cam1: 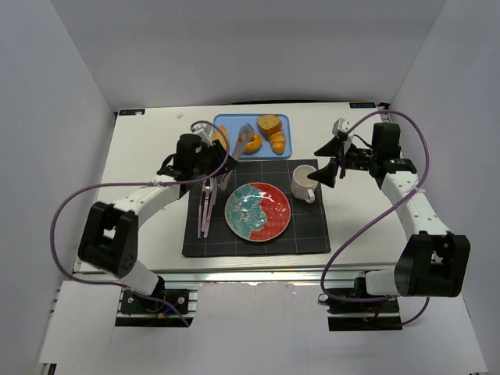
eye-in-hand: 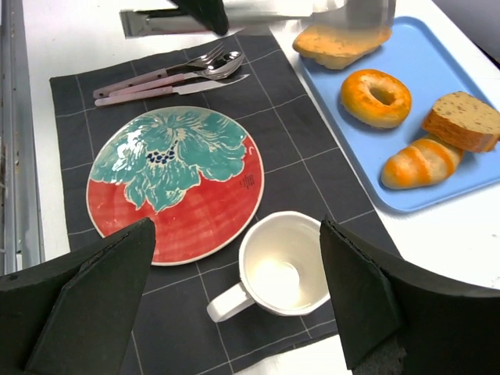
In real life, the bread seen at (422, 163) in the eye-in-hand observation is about 98 mm long.
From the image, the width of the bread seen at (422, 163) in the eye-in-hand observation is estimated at 60 mm.
